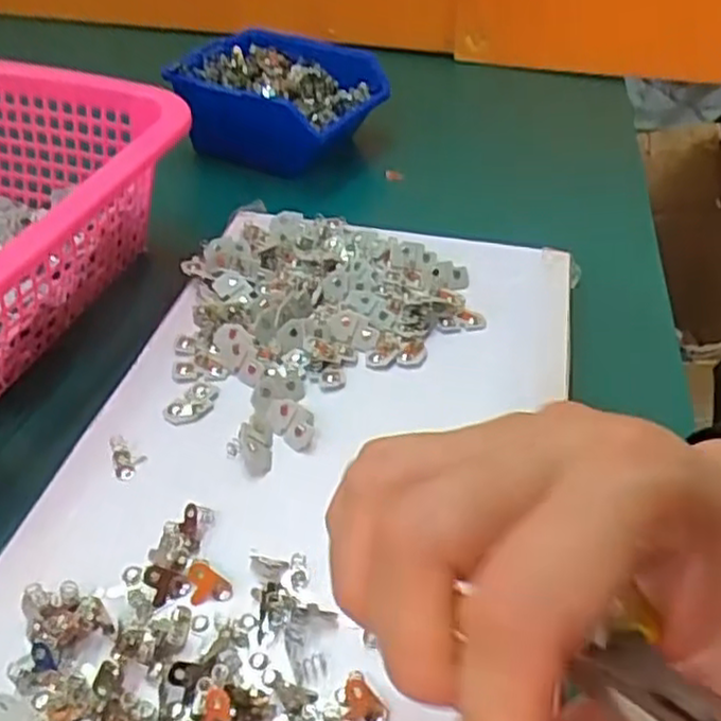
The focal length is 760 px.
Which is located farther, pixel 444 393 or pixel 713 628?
pixel 444 393

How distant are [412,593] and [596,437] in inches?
1.94

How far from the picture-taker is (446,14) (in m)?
0.86

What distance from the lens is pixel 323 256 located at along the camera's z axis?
420 mm

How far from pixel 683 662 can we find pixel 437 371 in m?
0.22

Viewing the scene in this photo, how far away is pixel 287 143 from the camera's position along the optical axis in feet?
1.73

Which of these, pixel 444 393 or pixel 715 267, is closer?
pixel 444 393

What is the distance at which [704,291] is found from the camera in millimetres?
1179

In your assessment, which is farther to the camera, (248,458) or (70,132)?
(70,132)

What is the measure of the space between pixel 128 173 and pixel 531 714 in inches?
13.57

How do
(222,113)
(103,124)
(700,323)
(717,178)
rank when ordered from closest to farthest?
1. (103,124)
2. (222,113)
3. (717,178)
4. (700,323)

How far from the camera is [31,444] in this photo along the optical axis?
37.1cm

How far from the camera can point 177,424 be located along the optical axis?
1.101ft

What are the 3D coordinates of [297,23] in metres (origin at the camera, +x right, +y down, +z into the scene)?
(-0.092, -0.488, 1.097)

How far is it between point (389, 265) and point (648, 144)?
2.460ft

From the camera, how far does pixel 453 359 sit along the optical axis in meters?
0.38

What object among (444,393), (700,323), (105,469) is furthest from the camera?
(700,323)

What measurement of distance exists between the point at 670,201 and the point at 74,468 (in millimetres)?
1014

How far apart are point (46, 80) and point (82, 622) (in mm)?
342

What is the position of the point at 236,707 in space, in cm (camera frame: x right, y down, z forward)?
(-3.9, 10.9, 23.7)

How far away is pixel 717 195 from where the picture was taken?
107.8cm

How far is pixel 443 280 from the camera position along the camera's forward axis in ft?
1.35

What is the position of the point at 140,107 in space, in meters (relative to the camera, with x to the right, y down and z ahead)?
(-0.128, -0.147, 0.441)
